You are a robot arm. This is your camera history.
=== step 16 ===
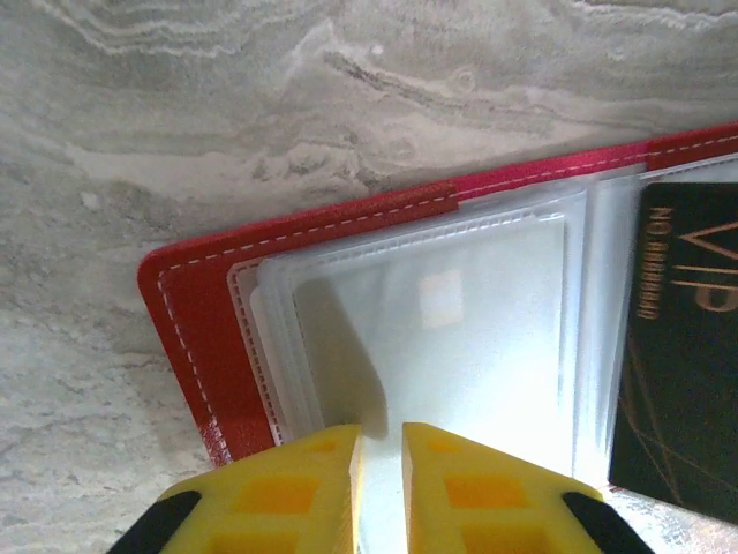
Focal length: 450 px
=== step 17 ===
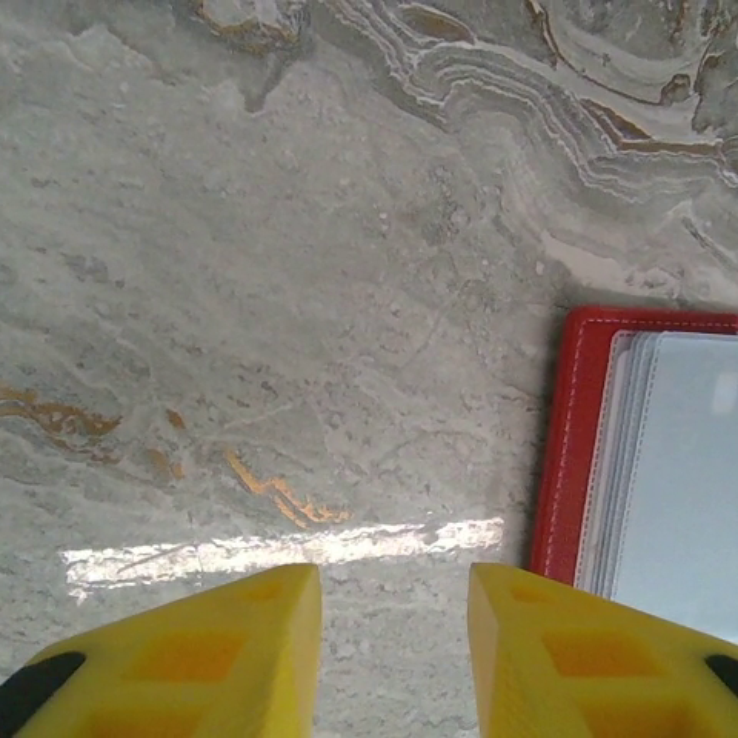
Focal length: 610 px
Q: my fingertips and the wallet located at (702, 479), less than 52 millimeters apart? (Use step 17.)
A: nope
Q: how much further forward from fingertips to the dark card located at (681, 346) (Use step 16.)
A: 15 millimeters
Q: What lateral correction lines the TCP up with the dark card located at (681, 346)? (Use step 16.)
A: 66 millimeters to the right
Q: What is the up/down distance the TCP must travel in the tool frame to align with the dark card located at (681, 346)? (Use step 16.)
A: 15 millimeters up
